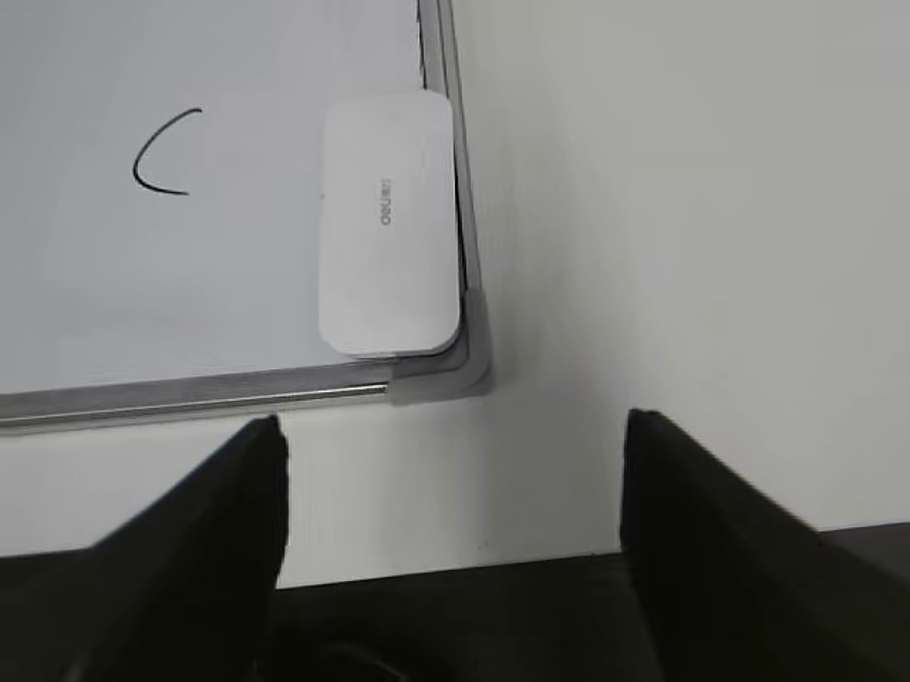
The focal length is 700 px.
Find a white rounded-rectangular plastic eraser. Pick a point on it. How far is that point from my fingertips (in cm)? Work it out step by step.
Where the fingertips would meet: at (451, 461), depth ≈ 12.1 cm
White rounded-rectangular plastic eraser: at (390, 287), depth ≈ 30.4 cm
Forward = object depth - fingertip depth = 30.4 - 12.1 = 18.3 cm
Right of the fingertips ≈ -2.8 cm
Down from the fingertips ≈ -3.7 cm
Straight-line distance = √(forward² + right² + down²) = √(18.3² + (-2.8)² + (-3.7)²) = 18.9 cm
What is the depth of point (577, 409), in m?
0.311
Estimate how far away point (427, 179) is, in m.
0.323
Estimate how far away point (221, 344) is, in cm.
32.5
